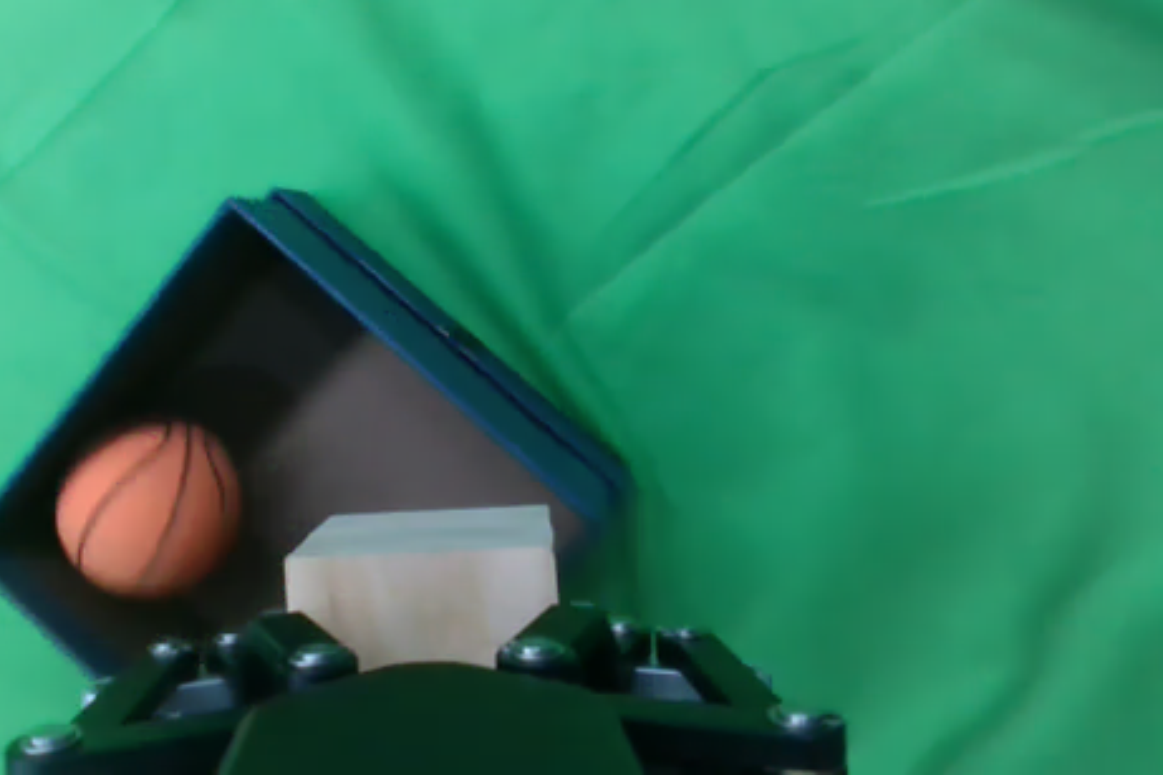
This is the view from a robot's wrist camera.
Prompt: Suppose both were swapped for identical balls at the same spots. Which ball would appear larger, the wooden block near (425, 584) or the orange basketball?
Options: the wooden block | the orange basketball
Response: the wooden block

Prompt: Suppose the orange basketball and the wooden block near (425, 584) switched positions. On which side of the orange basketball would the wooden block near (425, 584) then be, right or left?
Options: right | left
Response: left

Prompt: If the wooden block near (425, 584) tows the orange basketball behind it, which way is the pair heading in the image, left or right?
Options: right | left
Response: right

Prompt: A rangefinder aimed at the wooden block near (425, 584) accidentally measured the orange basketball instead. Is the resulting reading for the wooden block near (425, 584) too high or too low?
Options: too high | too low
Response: too high

